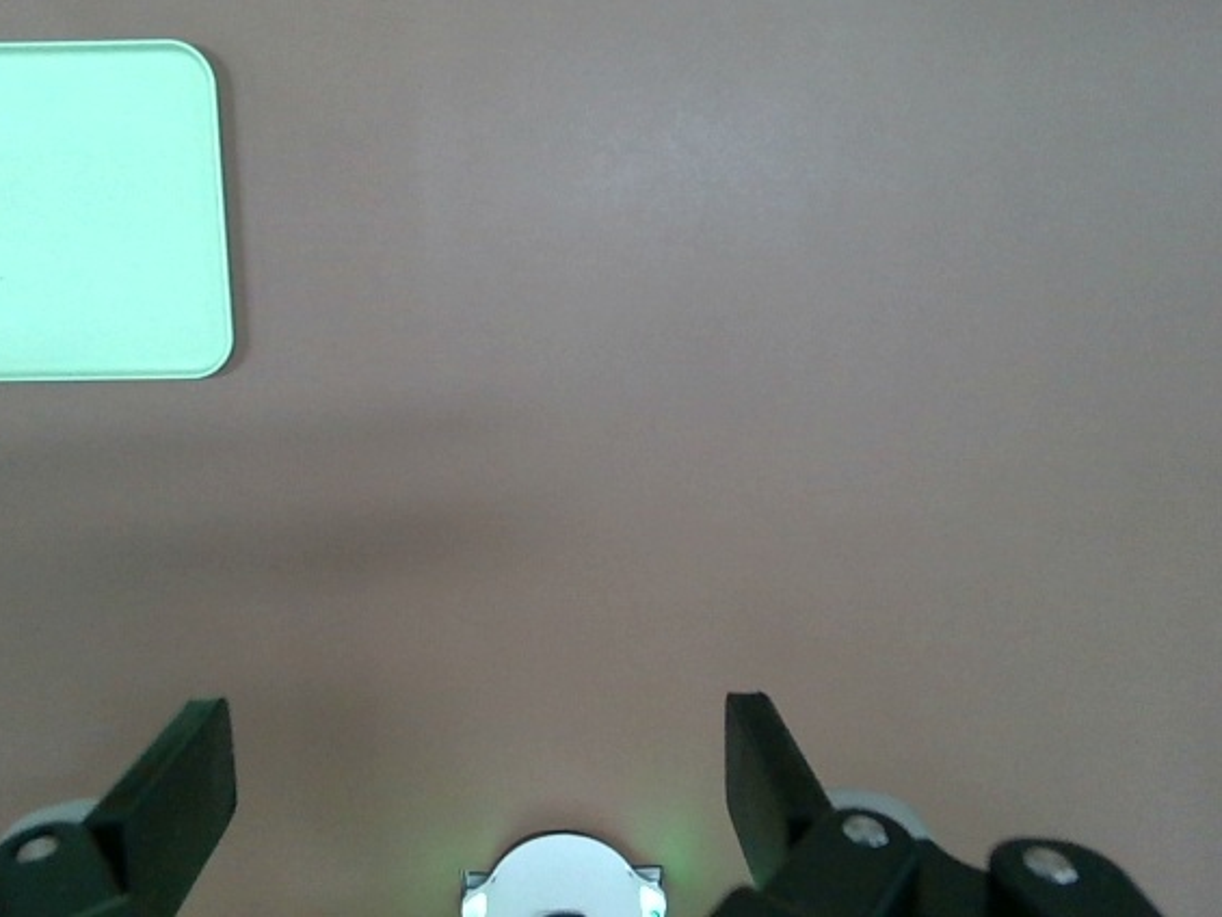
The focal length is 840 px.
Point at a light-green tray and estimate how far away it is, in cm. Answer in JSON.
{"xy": [33, 223], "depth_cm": 67.3}
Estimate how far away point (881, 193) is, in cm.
67.4
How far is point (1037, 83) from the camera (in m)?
0.661
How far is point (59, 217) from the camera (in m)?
0.672
